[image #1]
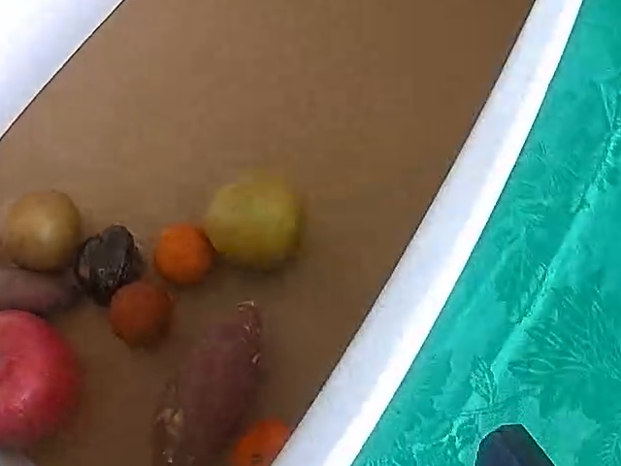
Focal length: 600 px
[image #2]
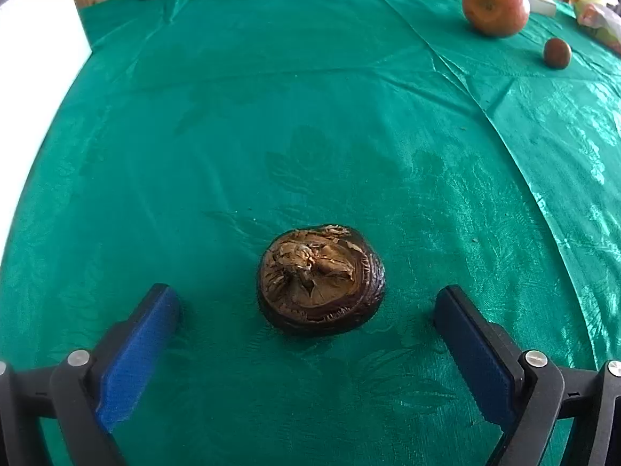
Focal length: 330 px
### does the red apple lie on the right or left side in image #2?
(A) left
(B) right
B

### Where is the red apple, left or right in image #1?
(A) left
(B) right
A

